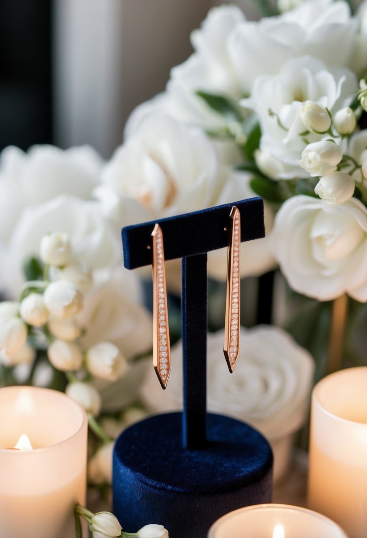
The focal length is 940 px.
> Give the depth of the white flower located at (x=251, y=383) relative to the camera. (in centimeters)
41.1 cm
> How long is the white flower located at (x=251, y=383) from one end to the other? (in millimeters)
73 mm
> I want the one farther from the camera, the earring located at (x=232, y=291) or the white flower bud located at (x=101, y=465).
The white flower bud
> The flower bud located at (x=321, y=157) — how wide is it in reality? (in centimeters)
1.5 cm
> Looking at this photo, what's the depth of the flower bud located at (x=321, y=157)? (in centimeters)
32.7 cm
